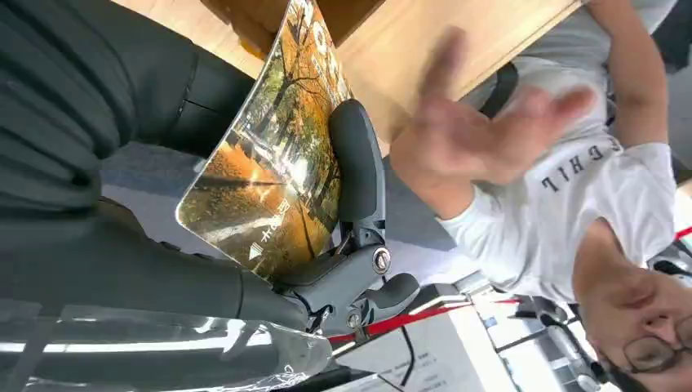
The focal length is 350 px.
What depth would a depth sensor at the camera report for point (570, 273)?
Its depth is about 66.7 centimetres.
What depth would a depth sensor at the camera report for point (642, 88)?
Its depth is about 74.1 centimetres.
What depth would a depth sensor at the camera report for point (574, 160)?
Its depth is about 74.4 centimetres.
